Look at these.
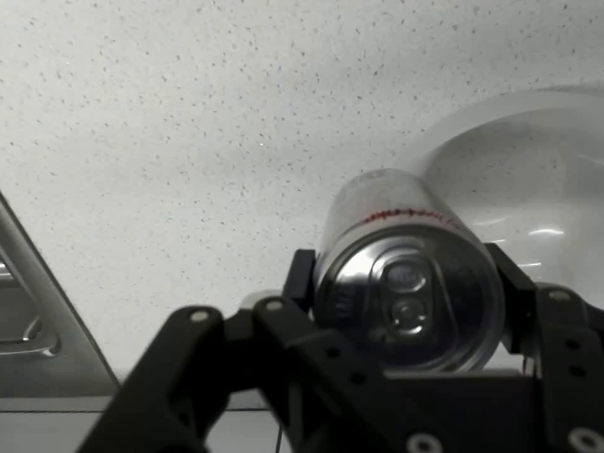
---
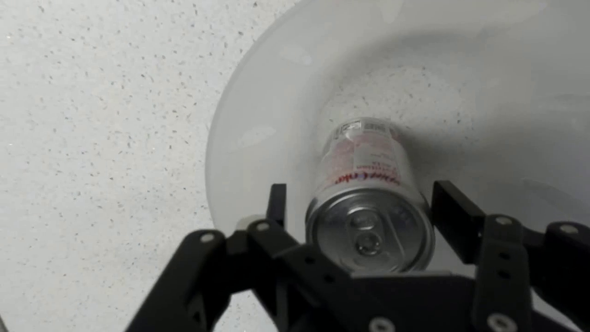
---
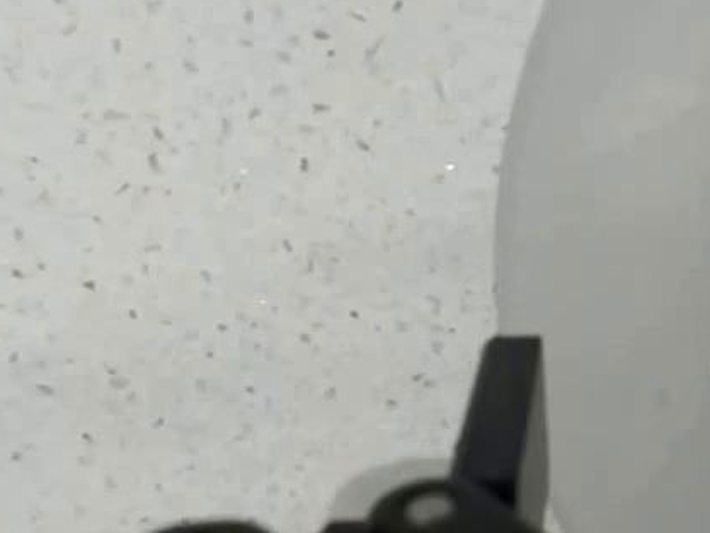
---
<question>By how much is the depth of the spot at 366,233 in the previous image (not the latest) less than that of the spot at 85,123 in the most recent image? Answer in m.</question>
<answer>0.151 m</answer>
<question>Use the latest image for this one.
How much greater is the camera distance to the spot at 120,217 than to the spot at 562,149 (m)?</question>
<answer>0.047 m</answer>
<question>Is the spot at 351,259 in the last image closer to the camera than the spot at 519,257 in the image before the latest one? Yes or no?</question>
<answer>no</answer>
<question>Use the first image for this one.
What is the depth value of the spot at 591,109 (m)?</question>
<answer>0.287 m</answer>
